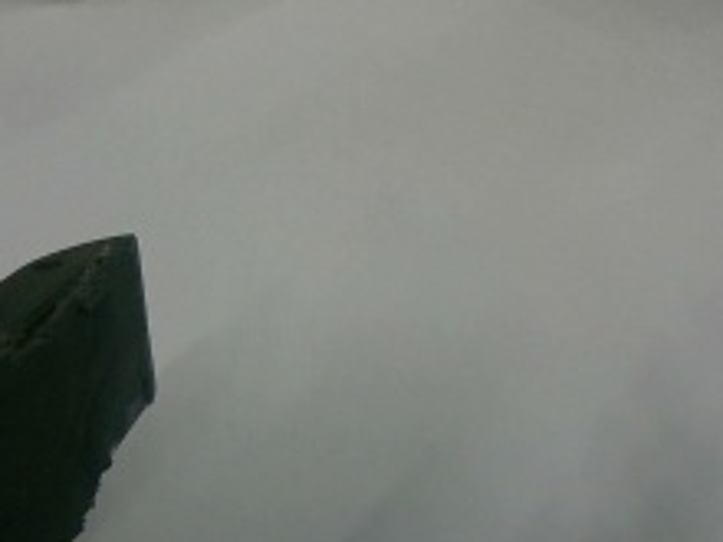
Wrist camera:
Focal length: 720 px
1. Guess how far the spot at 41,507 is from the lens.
7.3 centimetres
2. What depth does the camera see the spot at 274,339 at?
16.0 centimetres
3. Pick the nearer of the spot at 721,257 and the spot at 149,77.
the spot at 721,257
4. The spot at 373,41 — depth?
23.0 centimetres
